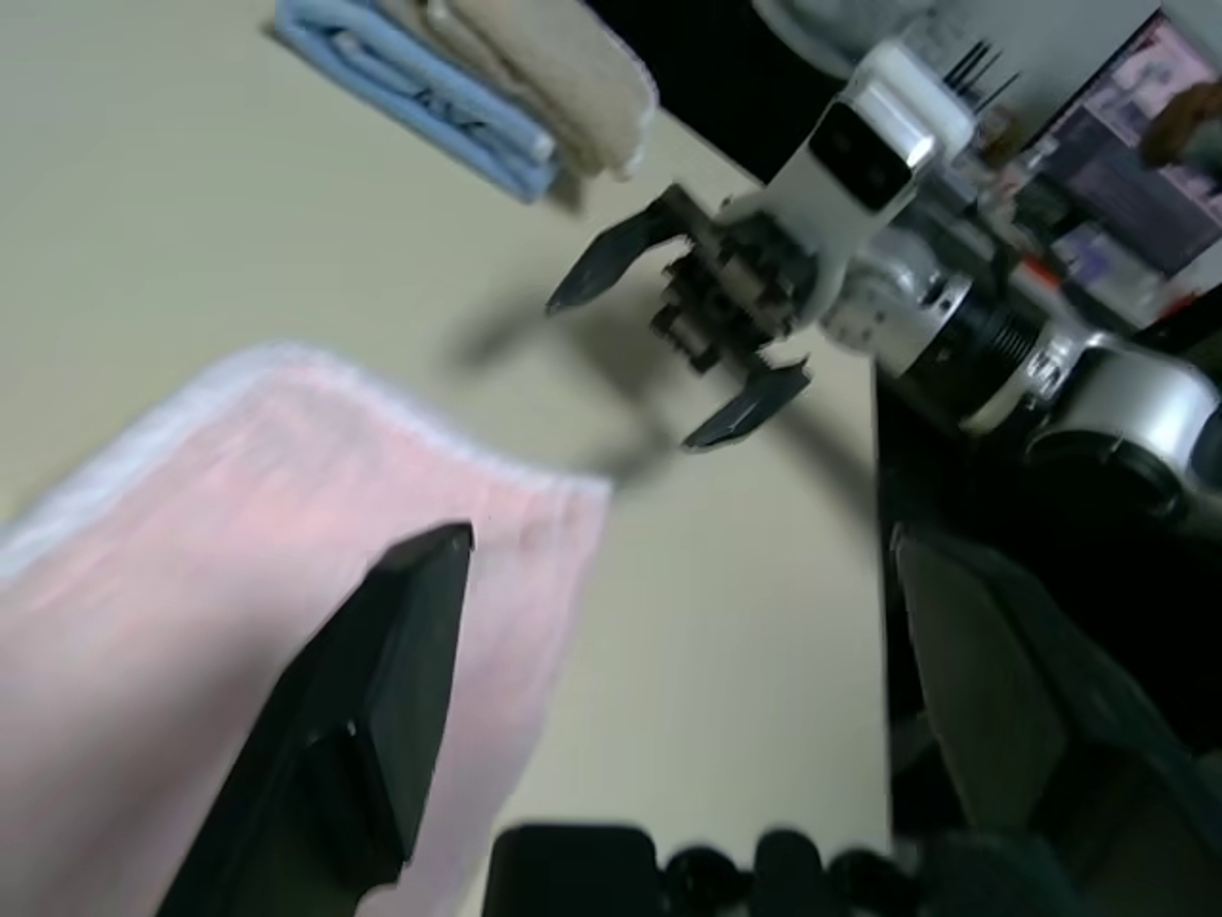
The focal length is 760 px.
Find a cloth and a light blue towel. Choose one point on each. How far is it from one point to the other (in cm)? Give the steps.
Cloth: at (167, 581), depth ≈ 20.0 cm
Light blue towel: at (379, 62), depth ≈ 40.8 cm
Gap in the image plane ≈ 25.5 cm
Depth gap = 40.8 - 20.0 = 20.8 cm
Total distance = sqrt(gap in the image plane^2 + depth gap^2) = sqrt(25.5^2 + 20.8^2) = 32.9 cm
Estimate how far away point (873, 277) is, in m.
0.343
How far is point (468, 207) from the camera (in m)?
0.410
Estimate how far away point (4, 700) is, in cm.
16.6
